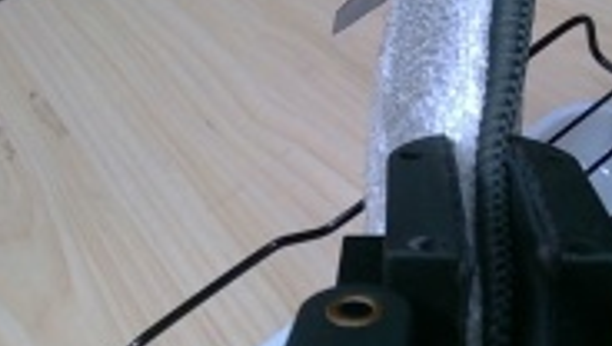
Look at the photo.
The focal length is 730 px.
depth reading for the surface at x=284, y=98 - 344 millimetres
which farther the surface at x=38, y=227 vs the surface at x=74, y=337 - The surface at x=38, y=227
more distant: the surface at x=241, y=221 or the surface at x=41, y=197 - The surface at x=41, y=197
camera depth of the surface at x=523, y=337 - 80 millimetres
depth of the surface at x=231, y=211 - 307 millimetres
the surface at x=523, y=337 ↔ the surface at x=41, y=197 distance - 308 millimetres
